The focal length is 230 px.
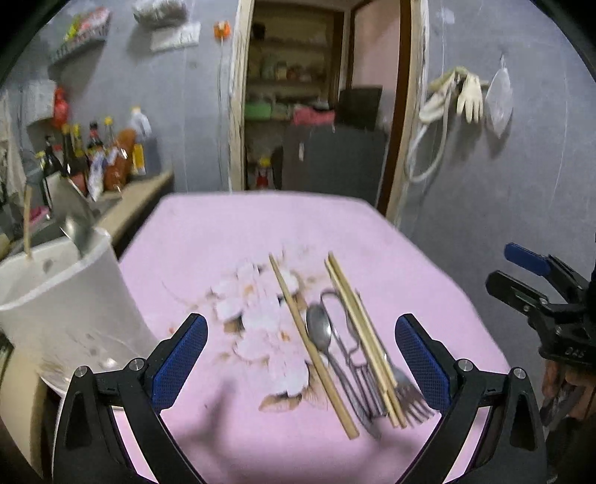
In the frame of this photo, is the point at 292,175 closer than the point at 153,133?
No

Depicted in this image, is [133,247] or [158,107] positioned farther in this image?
[158,107]

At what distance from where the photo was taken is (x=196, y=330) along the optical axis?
95 millimetres

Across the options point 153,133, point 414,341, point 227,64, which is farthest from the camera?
point 153,133

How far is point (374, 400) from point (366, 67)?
1854mm

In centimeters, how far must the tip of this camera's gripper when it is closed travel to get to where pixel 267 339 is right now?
8.4

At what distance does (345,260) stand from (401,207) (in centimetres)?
81.9

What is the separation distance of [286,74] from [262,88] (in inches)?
9.85

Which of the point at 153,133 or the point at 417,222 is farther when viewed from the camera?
the point at 417,222

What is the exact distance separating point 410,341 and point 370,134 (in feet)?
4.323

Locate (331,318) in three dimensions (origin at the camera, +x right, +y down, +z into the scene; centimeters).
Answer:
(3.4, 6.9, 22.7)

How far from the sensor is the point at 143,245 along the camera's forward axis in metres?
0.300

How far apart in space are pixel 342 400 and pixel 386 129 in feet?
4.457

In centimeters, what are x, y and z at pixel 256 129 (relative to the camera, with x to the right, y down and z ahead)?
(-37.4, -105.3, 176.6)

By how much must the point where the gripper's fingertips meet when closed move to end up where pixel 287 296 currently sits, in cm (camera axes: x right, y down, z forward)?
(-1.2, 1.4, 11.2)

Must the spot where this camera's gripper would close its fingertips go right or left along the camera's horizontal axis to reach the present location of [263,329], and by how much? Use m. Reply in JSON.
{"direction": "left", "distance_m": 0.033}

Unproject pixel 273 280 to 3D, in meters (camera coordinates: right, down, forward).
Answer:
(-0.030, 0.034, 0.265)

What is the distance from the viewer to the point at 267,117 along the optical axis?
163.3cm

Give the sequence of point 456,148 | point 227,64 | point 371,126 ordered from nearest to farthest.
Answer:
point 227,64, point 456,148, point 371,126

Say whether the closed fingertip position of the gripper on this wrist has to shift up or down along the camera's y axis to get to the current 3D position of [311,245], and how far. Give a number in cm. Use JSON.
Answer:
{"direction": "up", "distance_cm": 4.2}

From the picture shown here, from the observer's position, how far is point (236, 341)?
190 mm

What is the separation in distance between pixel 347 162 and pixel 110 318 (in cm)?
129.4

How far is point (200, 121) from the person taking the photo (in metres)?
0.620

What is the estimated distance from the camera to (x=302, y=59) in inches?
58.80

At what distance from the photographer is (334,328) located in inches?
8.49

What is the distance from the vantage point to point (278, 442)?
0.388 ft

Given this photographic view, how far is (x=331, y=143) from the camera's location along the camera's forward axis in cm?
112.2
